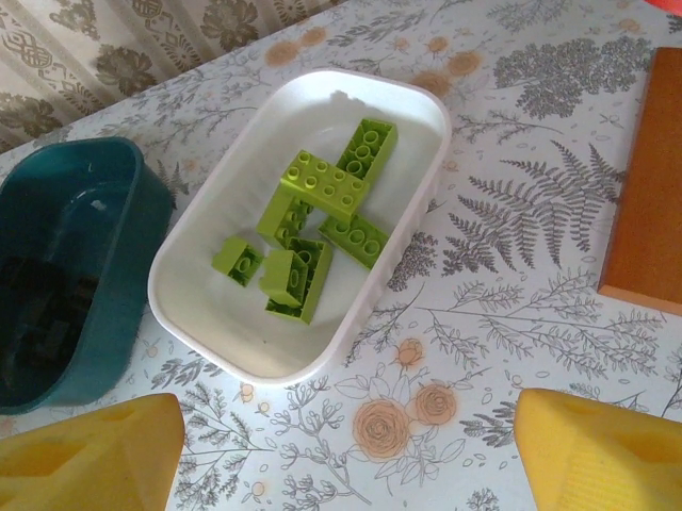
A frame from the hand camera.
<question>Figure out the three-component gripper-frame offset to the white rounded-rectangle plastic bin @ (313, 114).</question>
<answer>Left: 0.026 m; up: 0.028 m; forward: 0.329 m.</answer>
